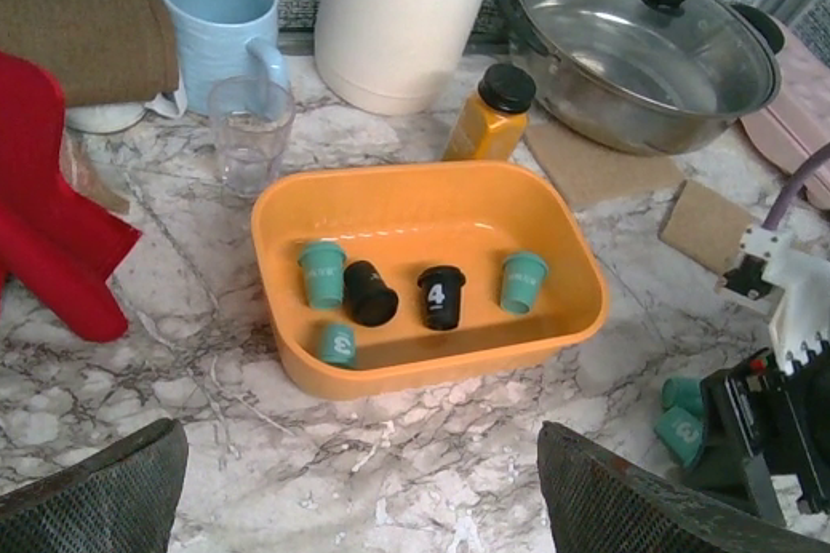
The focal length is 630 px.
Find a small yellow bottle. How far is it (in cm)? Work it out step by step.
Location: (488, 131)
Endpoints: (464, 105), (521, 132)
Apparent size = sqrt((521 - 464)^2 + (132 - 105)^2) = 63 px
Real size ≈ 5.1 cm
Depth = focal length * real size / apparent size = 630 * 5.1 / 63 = 51.0 cm
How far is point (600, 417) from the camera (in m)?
0.48
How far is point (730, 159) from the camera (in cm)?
67.0
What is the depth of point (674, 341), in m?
0.53
